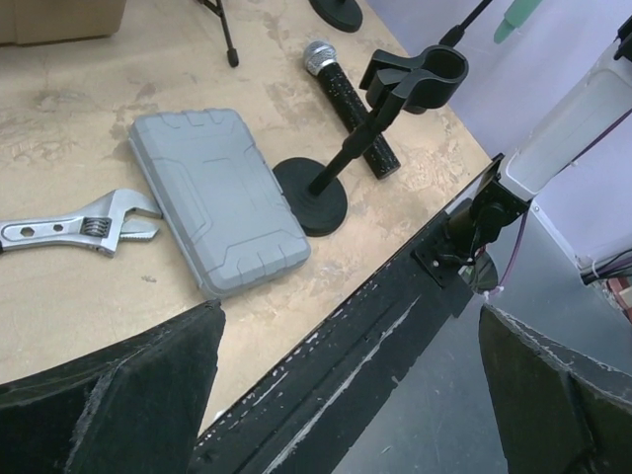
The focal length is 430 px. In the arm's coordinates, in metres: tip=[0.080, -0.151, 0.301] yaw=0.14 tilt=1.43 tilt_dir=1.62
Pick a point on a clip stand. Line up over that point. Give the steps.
Clip stand: pixel (416, 81)
Spot straight below the gripper: (180, 423)
Error right in the picture: about 0.087 m
Error up in the picture: about 0.247 m
Picture right, in the arm's axes = (cos(yaw), sin(yaw)) = (cos(0.14), sin(0.14)) = (0.990, 0.140)
Picture up, in the arm's axes = (-sin(yaw), cos(yaw)) = (-0.140, 0.990)
Move = error right * picture right + error up * picture up = 0.087 * (0.990, 0.140) + 0.247 * (-0.140, 0.990) = (0.052, 0.257) m
Goal = tip + move = (0.080, -0.151) + (0.052, 0.257) = (0.132, 0.106) m
Length of the move = sqrt(0.052^2 + 0.257^2) = 0.262 m
Lined up before the move (within 0.02 m)? 0.262 >= 0.02, so no
